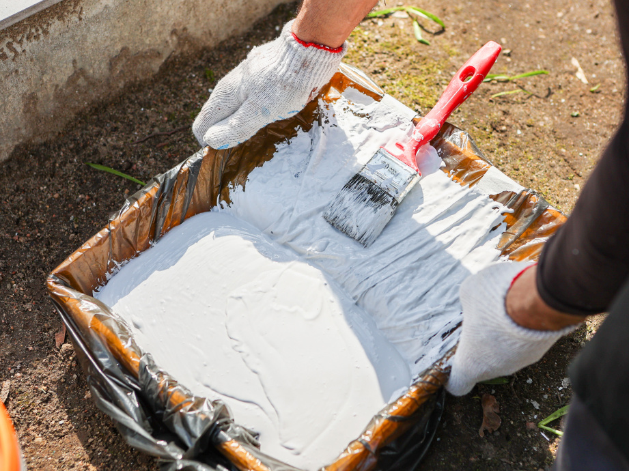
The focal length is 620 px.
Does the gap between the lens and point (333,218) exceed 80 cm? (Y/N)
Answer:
N
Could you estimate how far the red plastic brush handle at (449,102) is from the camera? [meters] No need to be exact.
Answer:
Estimated at 0.58 m.
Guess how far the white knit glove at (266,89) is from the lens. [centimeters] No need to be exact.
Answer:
Maybe 55 cm.
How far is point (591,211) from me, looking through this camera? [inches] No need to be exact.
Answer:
About 14 in from the camera.
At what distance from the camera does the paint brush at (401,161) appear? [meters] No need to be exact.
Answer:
Maybe 0.55 m.
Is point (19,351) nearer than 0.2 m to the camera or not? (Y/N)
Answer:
N
